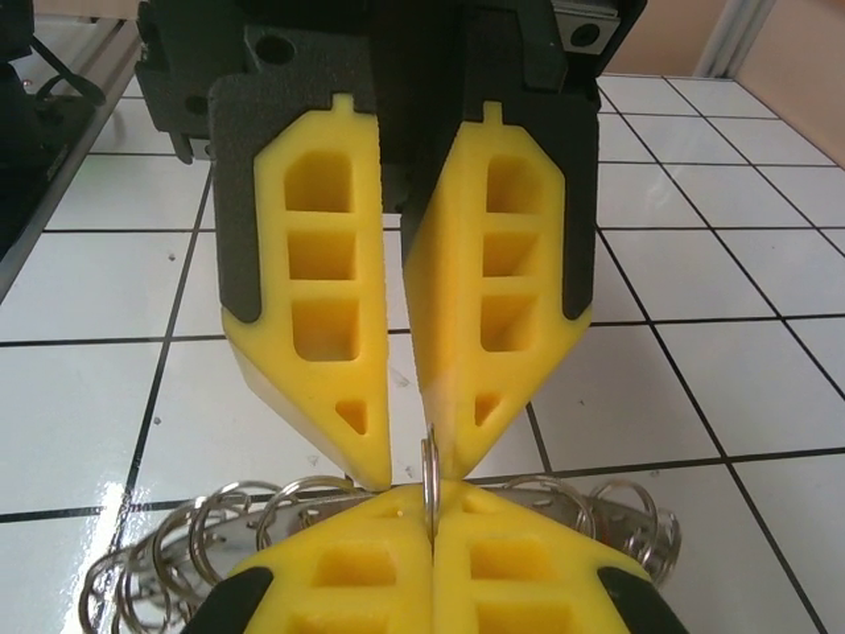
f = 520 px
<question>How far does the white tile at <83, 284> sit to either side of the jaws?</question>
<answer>Close to 8.3 in to the left.</answer>
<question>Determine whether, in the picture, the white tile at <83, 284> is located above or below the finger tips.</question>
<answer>In the picture, the white tile at <83, 284> is above the finger tips.</answer>
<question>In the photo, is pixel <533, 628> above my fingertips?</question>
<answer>No.</answer>
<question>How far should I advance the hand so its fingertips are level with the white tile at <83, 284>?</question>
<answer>The white tile at <83, 284> is 8.9 in ahead.</answer>
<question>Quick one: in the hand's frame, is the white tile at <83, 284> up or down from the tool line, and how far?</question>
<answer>Shift 1.9 in down.</answer>
